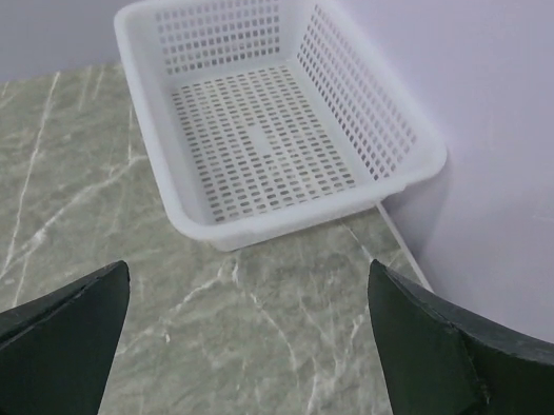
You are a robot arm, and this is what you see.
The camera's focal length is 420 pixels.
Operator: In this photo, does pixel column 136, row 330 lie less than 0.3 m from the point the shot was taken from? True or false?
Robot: false
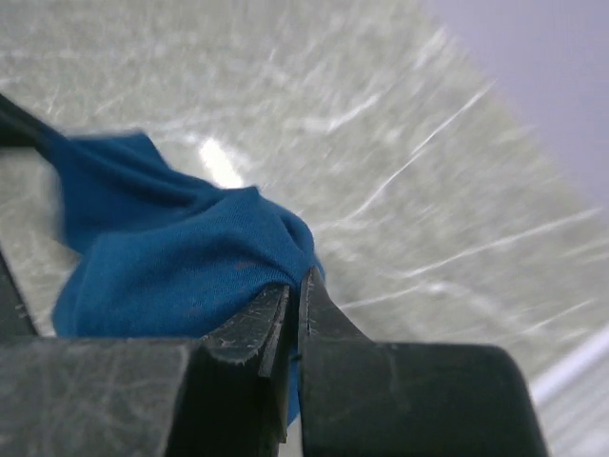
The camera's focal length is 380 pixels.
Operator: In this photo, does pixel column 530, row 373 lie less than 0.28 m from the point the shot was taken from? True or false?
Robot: false
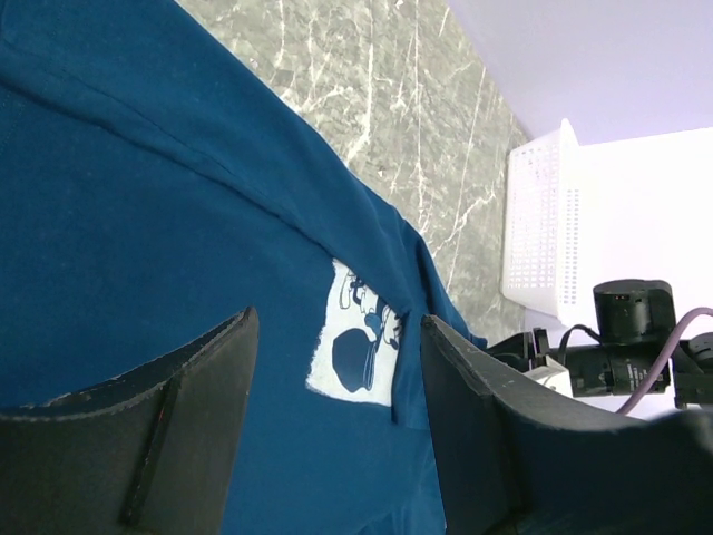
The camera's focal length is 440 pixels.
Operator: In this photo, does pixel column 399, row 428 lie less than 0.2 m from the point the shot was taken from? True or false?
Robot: false
